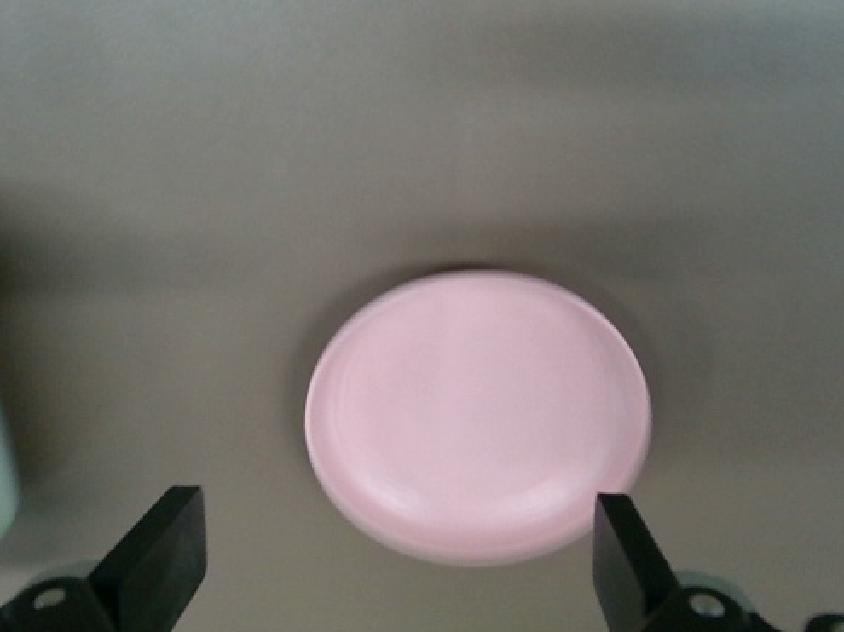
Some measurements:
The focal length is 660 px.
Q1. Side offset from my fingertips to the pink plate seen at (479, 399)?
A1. Roughly 3.3 cm right for the pink plate.

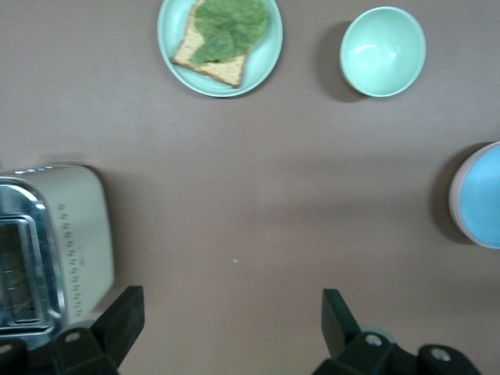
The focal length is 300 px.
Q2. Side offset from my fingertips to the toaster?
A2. Roughly 24.3 cm left for the toaster.

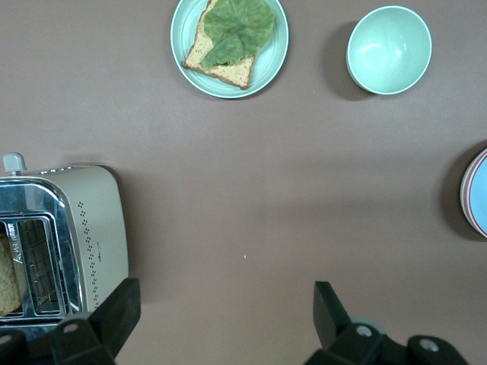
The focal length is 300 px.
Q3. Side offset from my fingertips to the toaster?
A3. Roughly 23.3 cm left for the toaster.

